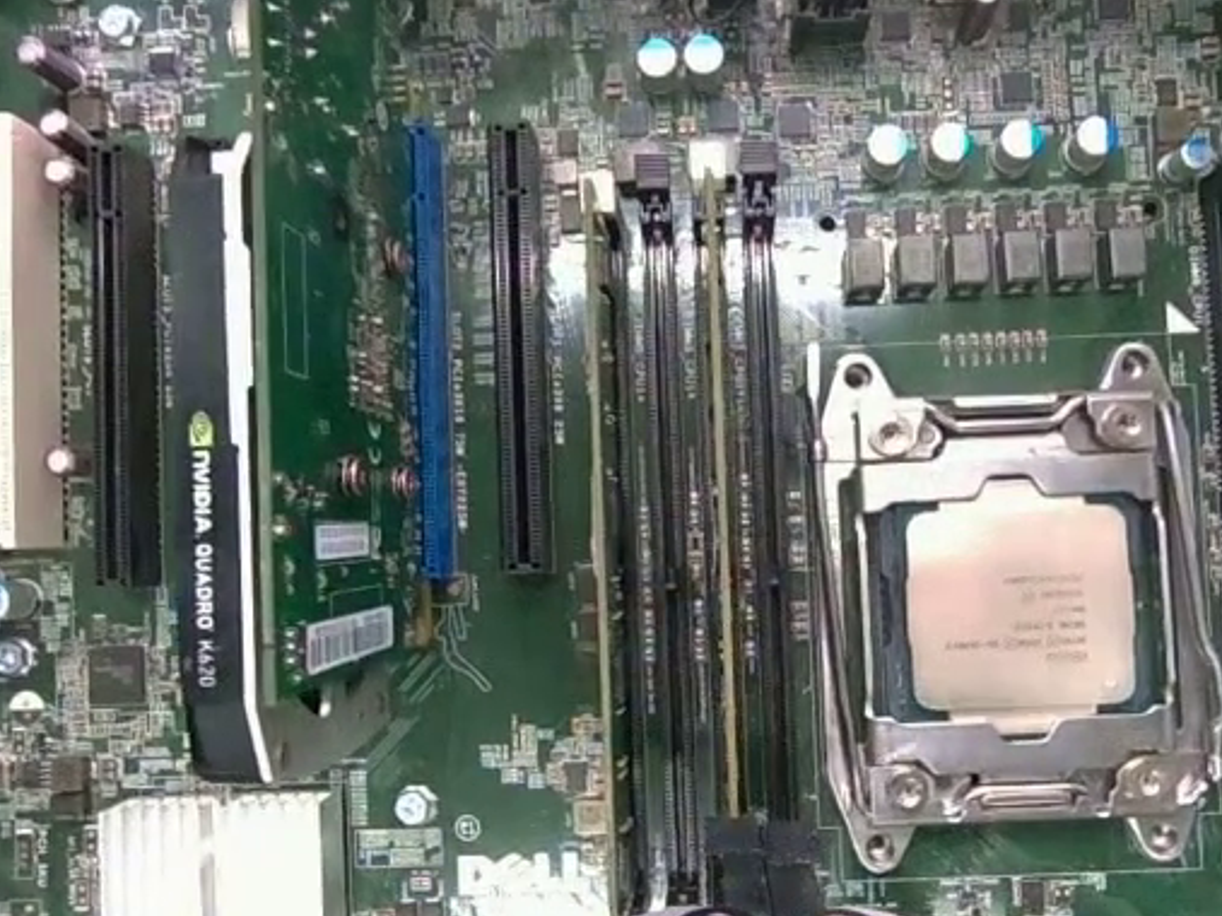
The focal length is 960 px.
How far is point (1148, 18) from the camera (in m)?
0.196
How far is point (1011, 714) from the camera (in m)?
0.184
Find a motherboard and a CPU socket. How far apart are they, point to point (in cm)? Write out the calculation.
Motherboard: pixel (760, 410), depth ~ 19.3 cm
CPU socket: pixel (1018, 661), depth ~ 18.4 cm
Gap in the image plane ~ 7.0 cm
Depth gap = 19.3 - 18.4 = 0.9 cm
Total distance = sqrt(gap in the image plane**2 + depth gap**2) = sqrt(7.0**2 + 0.9**2) = 7.1 cm
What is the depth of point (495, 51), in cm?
19.9
